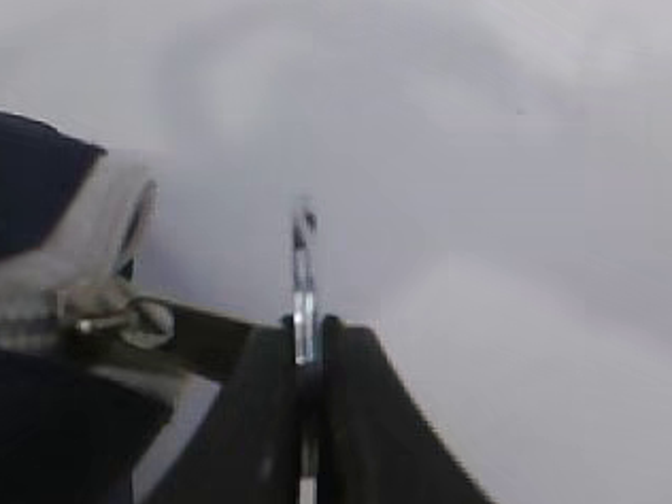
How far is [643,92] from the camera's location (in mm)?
295

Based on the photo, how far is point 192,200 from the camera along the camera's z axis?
287 mm

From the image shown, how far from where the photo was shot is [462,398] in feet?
0.877

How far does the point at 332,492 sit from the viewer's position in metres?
0.098

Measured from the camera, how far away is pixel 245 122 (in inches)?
11.68

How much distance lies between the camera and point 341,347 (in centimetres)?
11.0

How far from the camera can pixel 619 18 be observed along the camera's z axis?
0.303m

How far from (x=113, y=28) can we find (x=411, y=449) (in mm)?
245

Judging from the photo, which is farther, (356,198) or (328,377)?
(356,198)

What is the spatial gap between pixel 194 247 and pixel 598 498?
0.394 ft

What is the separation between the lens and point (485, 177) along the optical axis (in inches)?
11.42

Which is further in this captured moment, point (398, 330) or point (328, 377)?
point (398, 330)

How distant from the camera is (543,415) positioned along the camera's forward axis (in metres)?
0.265

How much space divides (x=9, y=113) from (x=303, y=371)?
8.59 inches

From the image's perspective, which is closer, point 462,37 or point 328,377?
point 328,377

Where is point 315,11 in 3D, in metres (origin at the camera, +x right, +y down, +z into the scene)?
(-0.006, -0.073, 0.312)

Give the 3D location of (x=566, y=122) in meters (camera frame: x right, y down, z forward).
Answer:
(0.065, -0.037, 0.294)

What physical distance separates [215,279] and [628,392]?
10.9 centimetres

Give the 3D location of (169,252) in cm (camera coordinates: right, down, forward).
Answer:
(-4.5, 0.0, 28.2)

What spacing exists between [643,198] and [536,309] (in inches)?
1.72
